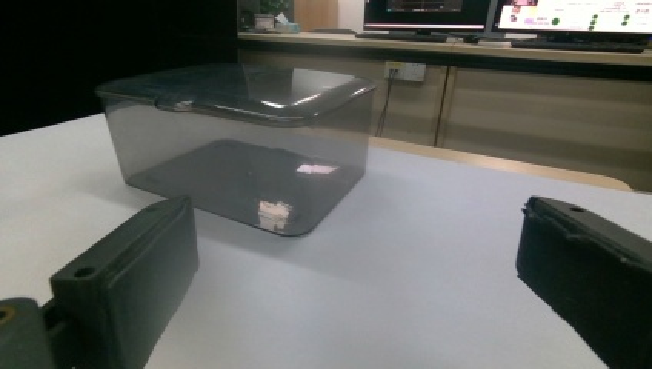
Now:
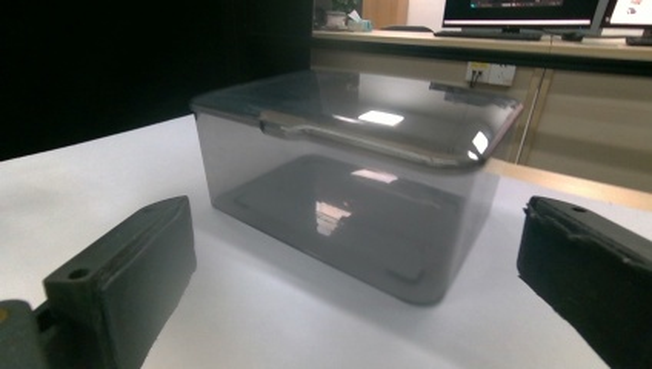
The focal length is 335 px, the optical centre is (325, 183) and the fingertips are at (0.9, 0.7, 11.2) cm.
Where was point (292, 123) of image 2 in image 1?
[180, 99]
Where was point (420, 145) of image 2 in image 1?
[272, 108]
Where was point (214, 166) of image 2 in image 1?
[125, 148]
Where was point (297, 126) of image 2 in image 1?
[184, 102]
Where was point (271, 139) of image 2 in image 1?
[165, 114]
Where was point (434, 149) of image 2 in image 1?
[281, 110]
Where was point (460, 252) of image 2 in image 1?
[326, 198]
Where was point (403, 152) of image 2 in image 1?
[259, 114]
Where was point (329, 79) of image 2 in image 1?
[226, 69]
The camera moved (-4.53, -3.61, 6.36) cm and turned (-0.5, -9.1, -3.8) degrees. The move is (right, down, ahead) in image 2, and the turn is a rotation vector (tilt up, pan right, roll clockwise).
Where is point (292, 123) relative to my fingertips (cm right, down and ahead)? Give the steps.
Same point in image 1: (180, 99)
Lens distortion: small
Without the rotation = (180, 99) rotated by (0.5, 9.1, 3.8) degrees = (245, 93)
Disparity in x = 245 - 292 = -47 px
Pixels from centre = 245 - 325 = -80 px
Depth = (focal length * move right - pixels from centre * move ahead) / disparity = (335 * (-4.53) - (-80) * 6.36) / (-47) = (-1517.55 - (-508.8)) / (-47) = -1008.75 / (-47) = 21.5 cm
Right of the camera = (x - centre x) * depth / focal length = (292 - 325) * 21.5 / 335 = -2.1 cm
Down from the camera = (y - centre y) * depth / focal length = (123 - 183) * 21.5 / 335 = -3.9 cm
Offset = (right, down, depth) - fingertips = (-2.1, -3.9, 21.5) - (0.9, 0.7, 11.2) = (-3.0, -4.6, 10.3) cm
Between the fingers? no
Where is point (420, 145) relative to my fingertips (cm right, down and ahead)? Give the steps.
Same point in image 1: (272, 108)
Lens distortion: small
Without the rotation = (272, 108) rotated by (0.5, 9.1, 3.8) degrees = (331, 104)
Disparity in x = 331 - 420 = -89 px
Pixels from centre = 331 - 325 = 6 px
Depth = (focal length * move right - pixels from centre * move ahead) / disparity = (335 * (-4.53) - 6 * 6.36) / (-89) = (-1517.55 - 38.16) / (-89) = -1555.71 / (-89) = 17.5 cm
Right of the camera = (x - centre x) * depth / focal length = (420 - 325) * 17.5 / 335 = 5.0 cm
Down from the camera = (y - centre y) * depth / focal length = (145 - 183) * 17.5 / 335 = -2.0 cm
Offset = (right, down, depth) - fingertips = (5.0, -2.0, 17.5) - (0.9, 0.7, 11.2) = (4.1, -2.7, 6.3) cm
Between the fingers? no
